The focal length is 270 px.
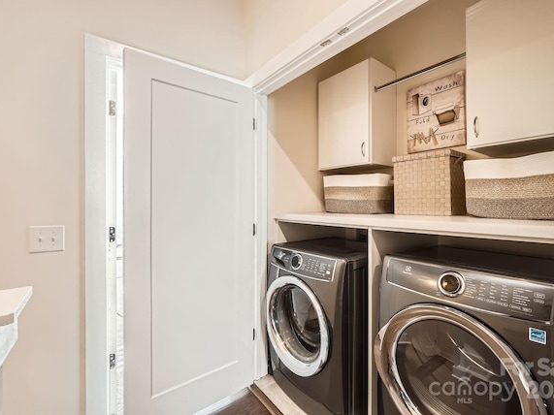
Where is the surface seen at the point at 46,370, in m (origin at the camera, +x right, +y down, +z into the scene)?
(-1.12, 0.79, 1.36)

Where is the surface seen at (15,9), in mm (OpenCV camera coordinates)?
(-1192, -906, 1285)

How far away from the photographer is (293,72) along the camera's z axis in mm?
1546

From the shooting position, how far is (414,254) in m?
1.26

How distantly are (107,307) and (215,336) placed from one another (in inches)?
24.6

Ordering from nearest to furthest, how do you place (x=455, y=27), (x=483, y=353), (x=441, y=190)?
(x=483, y=353) → (x=441, y=190) → (x=455, y=27)

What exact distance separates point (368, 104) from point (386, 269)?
1.12 metres

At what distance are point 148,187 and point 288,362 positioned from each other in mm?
1304

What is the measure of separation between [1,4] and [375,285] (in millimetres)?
2160

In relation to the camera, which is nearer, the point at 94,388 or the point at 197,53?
the point at 94,388

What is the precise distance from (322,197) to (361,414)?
1.44 m

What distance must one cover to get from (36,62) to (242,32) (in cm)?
121

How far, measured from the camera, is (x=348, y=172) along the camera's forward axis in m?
2.20

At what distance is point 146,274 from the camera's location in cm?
143

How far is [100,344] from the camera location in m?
1.46

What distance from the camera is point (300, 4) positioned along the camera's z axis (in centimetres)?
148

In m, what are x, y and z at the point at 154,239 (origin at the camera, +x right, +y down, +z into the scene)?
(-0.65, 0.17, 1.46)

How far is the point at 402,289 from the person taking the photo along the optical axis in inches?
43.1

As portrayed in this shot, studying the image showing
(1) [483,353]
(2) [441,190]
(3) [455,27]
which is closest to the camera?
(1) [483,353]

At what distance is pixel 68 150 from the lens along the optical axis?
140 cm

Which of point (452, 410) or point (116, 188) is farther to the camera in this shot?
point (116, 188)

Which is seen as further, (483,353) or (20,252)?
(20,252)

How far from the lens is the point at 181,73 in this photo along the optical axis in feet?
5.00
